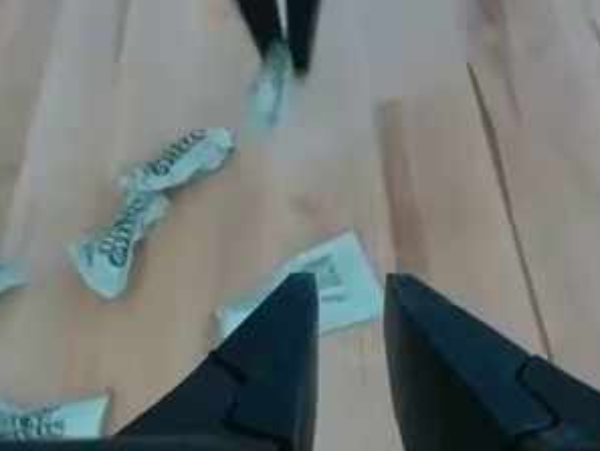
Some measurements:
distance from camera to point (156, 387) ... 24.5 cm
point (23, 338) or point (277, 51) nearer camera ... Point (277, 51)
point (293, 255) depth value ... 25.9 cm
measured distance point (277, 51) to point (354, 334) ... 10.5 cm
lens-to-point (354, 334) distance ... 23.5 cm
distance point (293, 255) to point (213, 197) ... 5.0 cm
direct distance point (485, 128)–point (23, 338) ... 20.7 cm
